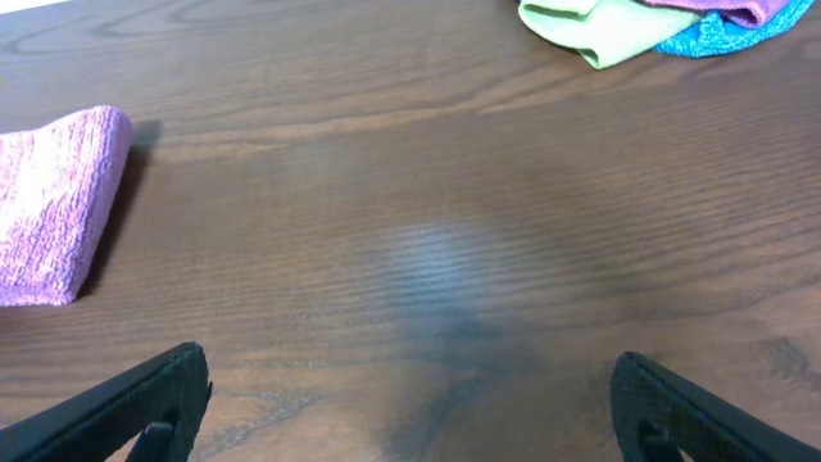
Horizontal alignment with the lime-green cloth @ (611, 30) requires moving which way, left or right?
right
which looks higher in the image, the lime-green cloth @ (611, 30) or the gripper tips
the lime-green cloth @ (611, 30)
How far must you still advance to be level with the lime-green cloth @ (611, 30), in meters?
0.260 m
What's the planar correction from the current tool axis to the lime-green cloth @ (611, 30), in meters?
0.146 m to the right / 0.078 m up
